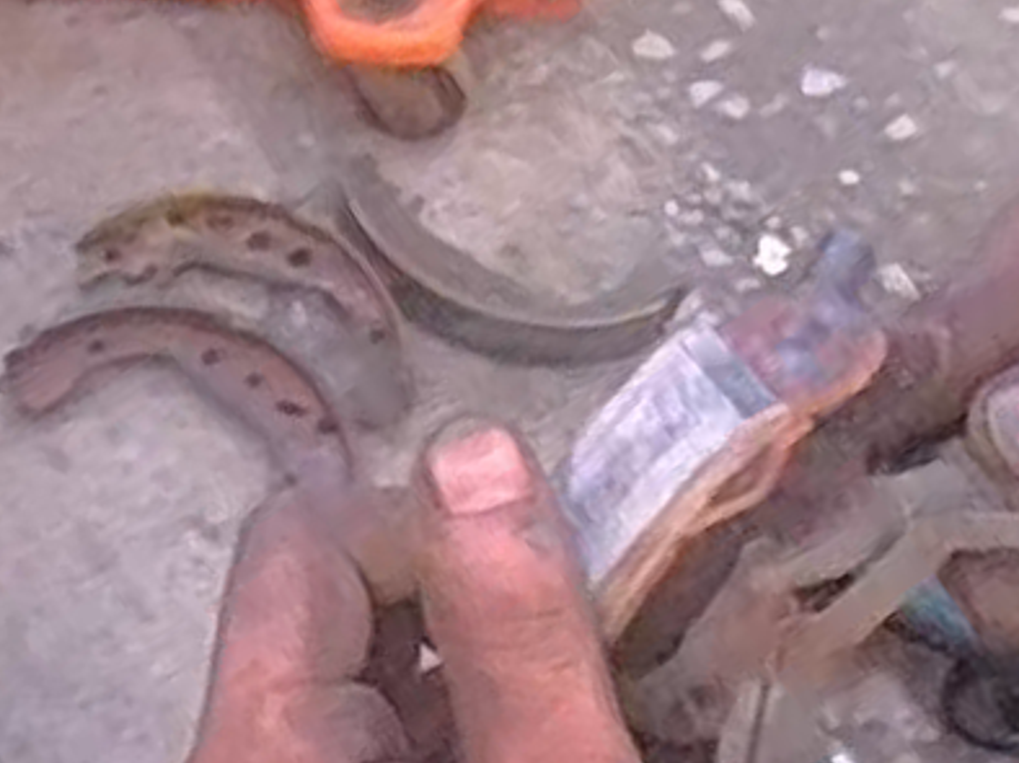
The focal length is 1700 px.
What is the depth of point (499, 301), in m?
0.781
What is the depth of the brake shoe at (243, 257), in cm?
79.6
